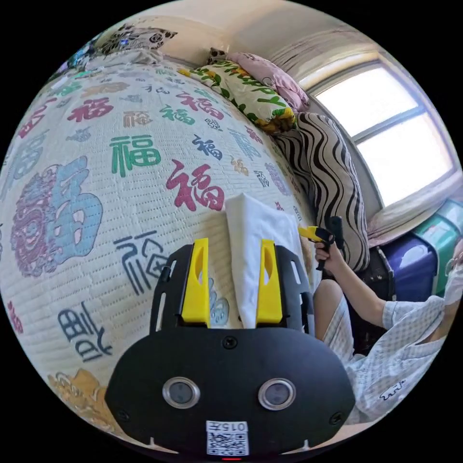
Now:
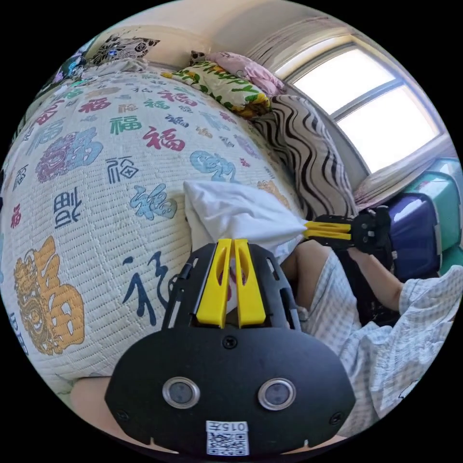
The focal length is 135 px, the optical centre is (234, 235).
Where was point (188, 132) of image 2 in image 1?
[221, 166]
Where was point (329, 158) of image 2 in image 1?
[353, 197]
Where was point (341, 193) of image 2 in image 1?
[359, 236]
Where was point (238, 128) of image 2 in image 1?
[266, 151]
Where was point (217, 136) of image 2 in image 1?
[252, 171]
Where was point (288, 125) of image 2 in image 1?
[317, 152]
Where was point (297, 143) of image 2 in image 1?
[325, 177]
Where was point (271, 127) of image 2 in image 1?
[294, 147]
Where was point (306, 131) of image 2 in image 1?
[336, 163]
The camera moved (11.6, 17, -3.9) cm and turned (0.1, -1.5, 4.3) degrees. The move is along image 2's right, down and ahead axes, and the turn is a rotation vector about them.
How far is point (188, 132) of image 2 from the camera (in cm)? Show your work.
Same point in image 1: (221, 166)
Lens distortion: too large to triangulate
Estimated depth ≈ 34.2 cm
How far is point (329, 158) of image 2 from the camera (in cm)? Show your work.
Same point in image 1: (353, 197)
Lens distortion: too large to triangulate
Estimated depth ≈ 56.0 cm
